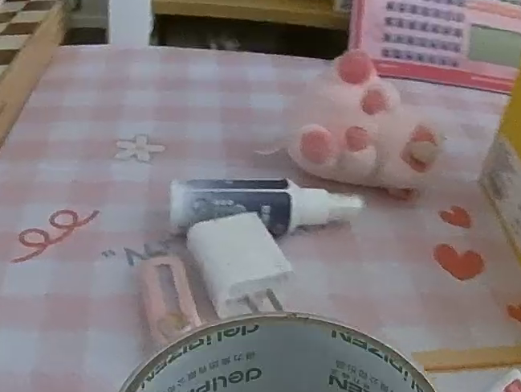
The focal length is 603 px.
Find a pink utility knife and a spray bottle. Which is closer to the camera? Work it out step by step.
Pink utility knife: at (167, 301), depth ≈ 29.9 cm
Spray bottle: at (251, 205), depth ≈ 34.3 cm
Depths: 29.9 < 34.3
Closer to the camera: pink utility knife
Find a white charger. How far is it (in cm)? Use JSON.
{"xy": [239, 261], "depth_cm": 31.3}
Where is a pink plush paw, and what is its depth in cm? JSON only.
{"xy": [363, 132], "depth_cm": 37.2}
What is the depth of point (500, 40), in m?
0.56
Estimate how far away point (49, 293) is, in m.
0.31
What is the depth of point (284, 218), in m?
0.35
